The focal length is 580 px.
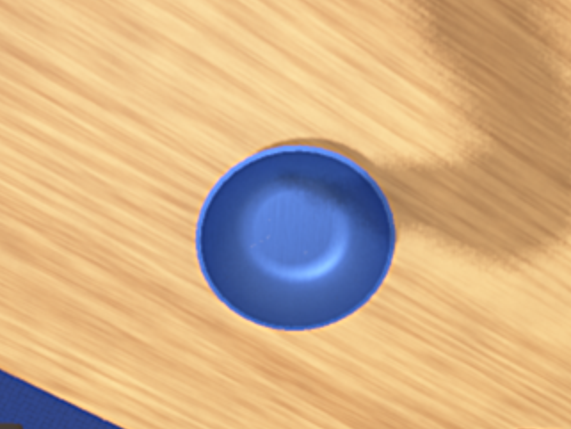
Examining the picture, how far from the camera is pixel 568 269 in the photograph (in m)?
0.395

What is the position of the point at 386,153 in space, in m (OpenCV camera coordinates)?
(0.063, -0.038, 0.364)

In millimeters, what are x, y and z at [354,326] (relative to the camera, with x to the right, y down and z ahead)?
(48, 77, 405)

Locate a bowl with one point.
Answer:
(296, 237)

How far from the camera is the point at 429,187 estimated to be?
37.2 centimetres

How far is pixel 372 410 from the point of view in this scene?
16.90 inches

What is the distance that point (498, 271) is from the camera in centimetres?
39.4

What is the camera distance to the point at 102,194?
1.204 feet

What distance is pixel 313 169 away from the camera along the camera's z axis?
1.166 ft

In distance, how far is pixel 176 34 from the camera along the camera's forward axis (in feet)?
1.099

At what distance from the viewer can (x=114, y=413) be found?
0.424m
